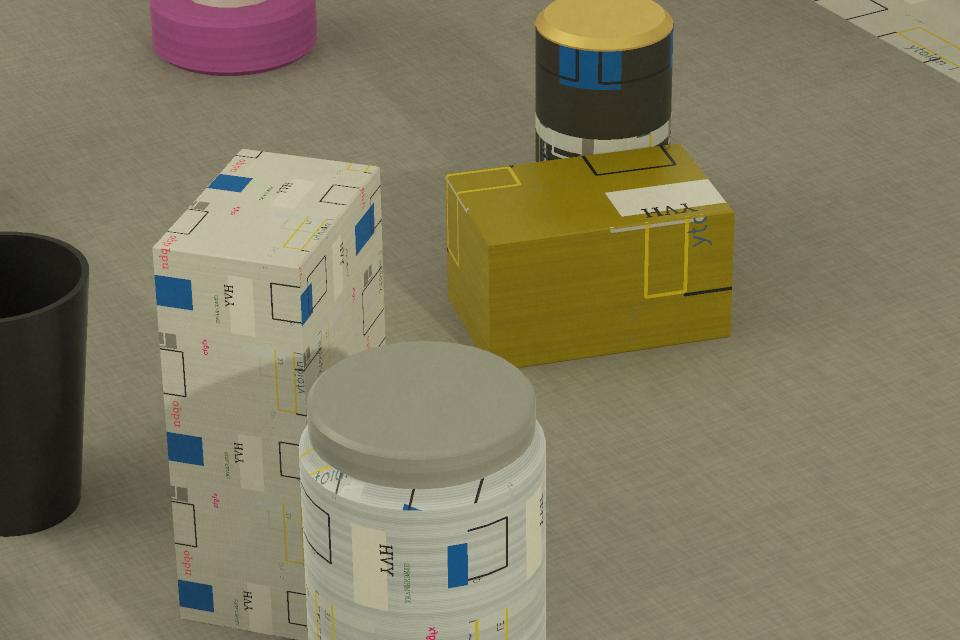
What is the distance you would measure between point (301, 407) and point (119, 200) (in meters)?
0.426

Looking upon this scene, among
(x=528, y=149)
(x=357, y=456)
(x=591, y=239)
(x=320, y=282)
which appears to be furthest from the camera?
(x=528, y=149)

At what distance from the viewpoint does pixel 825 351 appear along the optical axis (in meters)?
1.311

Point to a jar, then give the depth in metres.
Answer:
[424,497], 0.954 metres

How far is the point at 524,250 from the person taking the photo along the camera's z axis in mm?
1271

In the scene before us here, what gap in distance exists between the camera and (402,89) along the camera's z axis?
1575 mm

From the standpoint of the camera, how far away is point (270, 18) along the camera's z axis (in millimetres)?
1582

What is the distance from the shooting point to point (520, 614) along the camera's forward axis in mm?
993

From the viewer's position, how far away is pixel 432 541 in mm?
959

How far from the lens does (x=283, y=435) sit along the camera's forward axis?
42.08 inches

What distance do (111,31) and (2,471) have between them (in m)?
0.541

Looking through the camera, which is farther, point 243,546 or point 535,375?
point 535,375

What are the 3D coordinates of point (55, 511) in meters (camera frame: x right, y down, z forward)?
(-0.178, 0.080, 1.186)

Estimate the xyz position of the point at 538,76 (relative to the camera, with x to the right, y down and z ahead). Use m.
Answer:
(0.028, -0.117, 1.359)

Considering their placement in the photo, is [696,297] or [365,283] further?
[696,297]

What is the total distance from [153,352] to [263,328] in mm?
279

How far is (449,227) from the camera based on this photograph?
1.337m

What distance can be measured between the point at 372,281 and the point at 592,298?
0.661 feet
